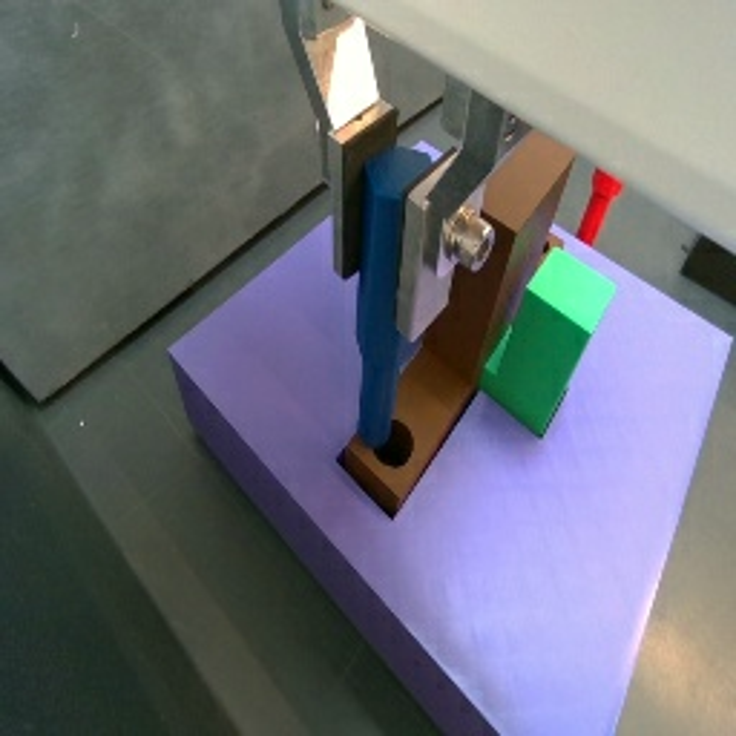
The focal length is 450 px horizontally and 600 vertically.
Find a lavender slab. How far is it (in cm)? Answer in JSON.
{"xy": [516, 587], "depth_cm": 18.4}
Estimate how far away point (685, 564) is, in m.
0.250
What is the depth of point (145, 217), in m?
0.309
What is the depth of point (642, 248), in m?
0.392
